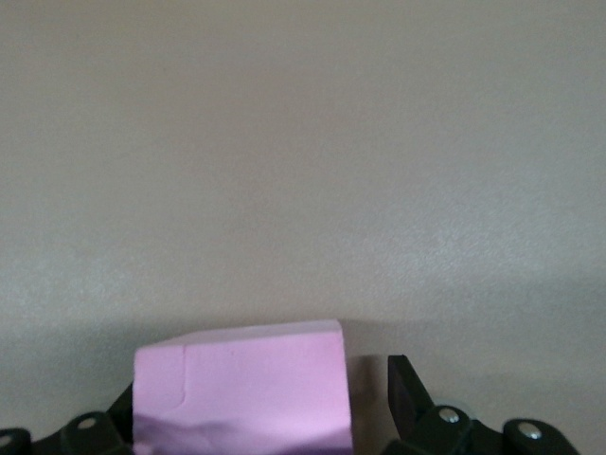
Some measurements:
measured depth of the pink block:
11 centimetres
